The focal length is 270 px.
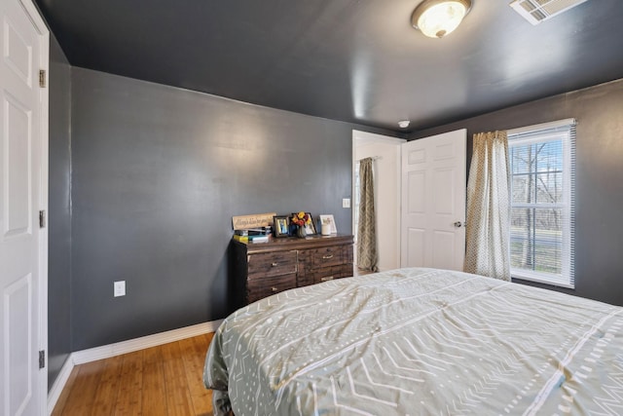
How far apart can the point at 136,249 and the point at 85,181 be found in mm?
638

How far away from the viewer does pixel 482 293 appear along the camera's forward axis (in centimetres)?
144

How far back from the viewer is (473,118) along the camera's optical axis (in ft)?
10.5

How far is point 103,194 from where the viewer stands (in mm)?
2131

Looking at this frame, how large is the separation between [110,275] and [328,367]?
213cm

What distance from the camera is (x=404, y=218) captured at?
3770 millimetres

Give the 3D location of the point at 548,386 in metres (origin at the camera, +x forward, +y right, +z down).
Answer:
(0.72, 0.63, 0.47)

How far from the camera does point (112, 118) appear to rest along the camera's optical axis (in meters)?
2.16

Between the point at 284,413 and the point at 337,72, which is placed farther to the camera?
the point at 337,72

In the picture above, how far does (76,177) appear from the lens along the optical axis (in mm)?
2037

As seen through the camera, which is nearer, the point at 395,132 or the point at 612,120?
the point at 612,120

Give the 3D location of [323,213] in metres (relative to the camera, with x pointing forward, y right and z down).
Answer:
(3.27, 0.15, 0.07)

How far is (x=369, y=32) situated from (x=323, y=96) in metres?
1.01

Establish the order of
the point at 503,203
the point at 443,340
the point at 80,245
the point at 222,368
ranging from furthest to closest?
the point at 503,203
the point at 80,245
the point at 222,368
the point at 443,340

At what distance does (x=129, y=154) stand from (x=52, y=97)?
2.08ft

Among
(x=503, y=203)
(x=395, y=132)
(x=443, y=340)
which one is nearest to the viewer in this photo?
(x=443, y=340)

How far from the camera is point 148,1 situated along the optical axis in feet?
4.53

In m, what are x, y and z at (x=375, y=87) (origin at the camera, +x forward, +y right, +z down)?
(2.38, 0.56, -1.06)

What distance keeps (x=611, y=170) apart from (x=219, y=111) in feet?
11.5

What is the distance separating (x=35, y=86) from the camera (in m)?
1.37

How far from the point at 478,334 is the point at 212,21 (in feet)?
6.53

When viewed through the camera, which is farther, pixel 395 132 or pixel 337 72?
pixel 395 132

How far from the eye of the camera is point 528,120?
9.08 feet
